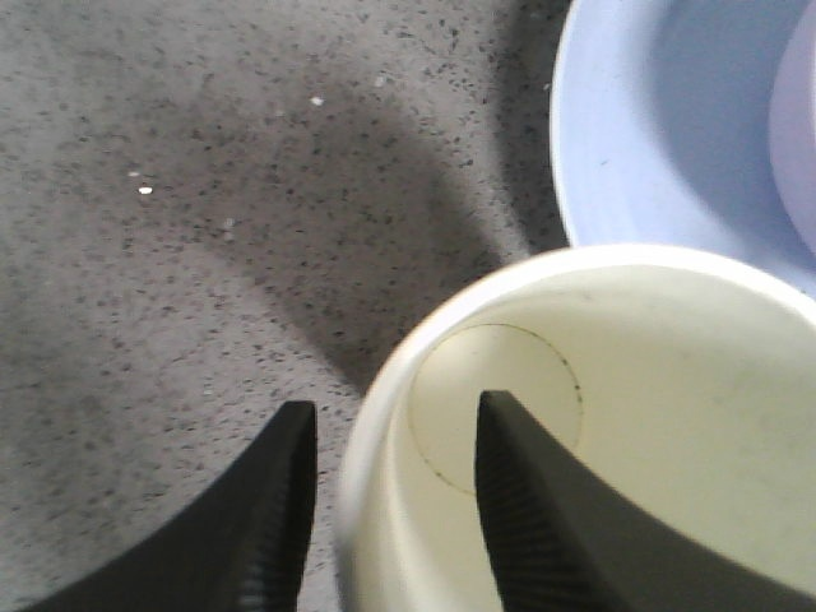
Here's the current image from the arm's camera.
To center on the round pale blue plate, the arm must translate right.
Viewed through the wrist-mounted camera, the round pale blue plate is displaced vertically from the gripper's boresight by 5.5 centimetres up.
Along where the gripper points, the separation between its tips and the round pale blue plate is 11.5 centimetres.
